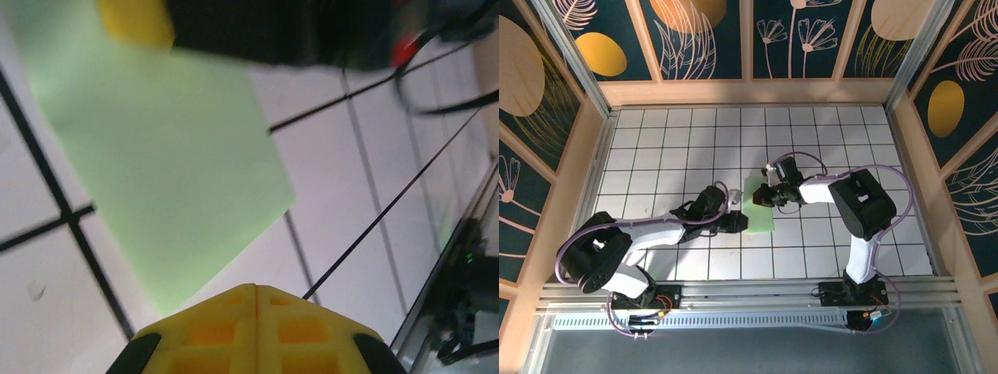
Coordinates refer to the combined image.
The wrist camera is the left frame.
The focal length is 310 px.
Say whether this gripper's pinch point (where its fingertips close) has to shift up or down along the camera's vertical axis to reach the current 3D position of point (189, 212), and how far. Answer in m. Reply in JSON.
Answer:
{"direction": "up", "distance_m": 0.024}

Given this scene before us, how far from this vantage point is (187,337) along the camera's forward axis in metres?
0.066

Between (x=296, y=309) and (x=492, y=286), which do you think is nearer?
(x=296, y=309)

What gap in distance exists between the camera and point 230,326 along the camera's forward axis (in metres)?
0.071

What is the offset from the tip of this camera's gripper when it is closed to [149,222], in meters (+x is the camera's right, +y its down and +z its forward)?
(-0.041, -0.020, 0.031)

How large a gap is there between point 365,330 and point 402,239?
23.9 cm

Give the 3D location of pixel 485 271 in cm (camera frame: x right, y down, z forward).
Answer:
(24.9, 8.7, 32.0)

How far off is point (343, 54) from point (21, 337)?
5.15 inches

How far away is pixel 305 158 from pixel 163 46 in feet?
0.383

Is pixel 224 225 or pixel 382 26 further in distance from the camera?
pixel 224 225

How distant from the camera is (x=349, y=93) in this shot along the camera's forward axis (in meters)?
0.232

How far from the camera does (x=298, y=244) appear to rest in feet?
0.603

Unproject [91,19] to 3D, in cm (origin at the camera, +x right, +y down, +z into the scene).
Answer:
(-5.9, -6.4, 11.5)

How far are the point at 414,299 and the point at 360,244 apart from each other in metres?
0.113

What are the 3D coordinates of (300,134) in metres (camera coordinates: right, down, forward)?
(0.032, -0.034, 0.191)

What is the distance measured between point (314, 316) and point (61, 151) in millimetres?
97

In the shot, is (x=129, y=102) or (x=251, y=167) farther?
(x=251, y=167)

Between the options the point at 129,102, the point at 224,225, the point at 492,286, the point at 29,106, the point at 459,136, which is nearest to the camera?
the point at 29,106

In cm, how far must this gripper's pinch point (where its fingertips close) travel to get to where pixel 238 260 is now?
6.0

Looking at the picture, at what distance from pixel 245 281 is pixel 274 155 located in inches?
2.77

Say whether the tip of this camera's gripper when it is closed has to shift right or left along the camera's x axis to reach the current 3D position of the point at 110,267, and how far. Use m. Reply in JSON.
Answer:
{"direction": "left", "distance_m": 0.053}

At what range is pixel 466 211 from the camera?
1.346 ft

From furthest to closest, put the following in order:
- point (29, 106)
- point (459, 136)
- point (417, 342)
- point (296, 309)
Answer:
1. point (459, 136)
2. point (417, 342)
3. point (29, 106)
4. point (296, 309)

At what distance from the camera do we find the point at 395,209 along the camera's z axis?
27.0 centimetres

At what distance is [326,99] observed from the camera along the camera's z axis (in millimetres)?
211

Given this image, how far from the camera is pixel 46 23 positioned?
10.5cm

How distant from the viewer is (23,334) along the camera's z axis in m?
0.096
